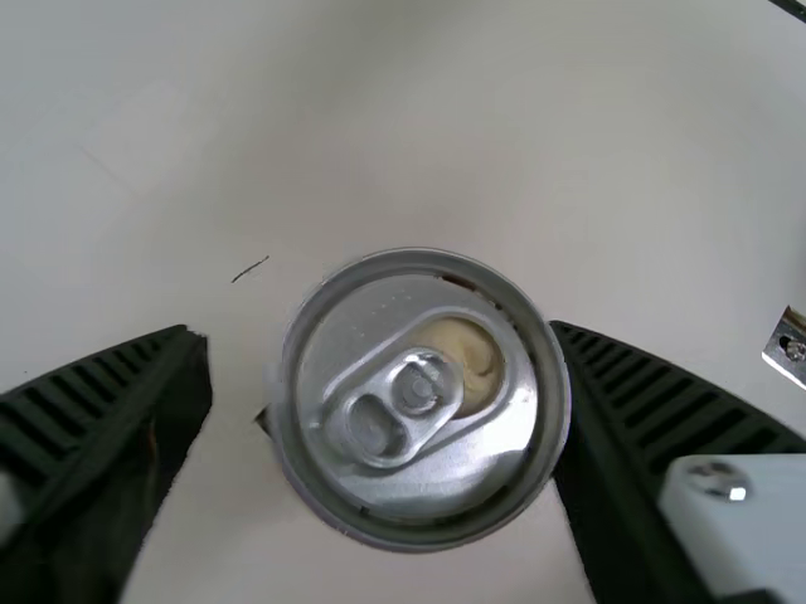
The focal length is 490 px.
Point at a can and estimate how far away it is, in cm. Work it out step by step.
Pixel: (418, 412)
Opposite edges: (384, 547), (459, 256)
Apparent span = sqrt((459 - 384)^2 + (547 - 256)^2) = 301 px
Physical span ≈ 5.7 cm
Depth = focal length * physical span / apparent span = 490 * 5.7 / 301 = 9.3 cm
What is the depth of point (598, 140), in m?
0.30
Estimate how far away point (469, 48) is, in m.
0.31
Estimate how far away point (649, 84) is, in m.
0.32
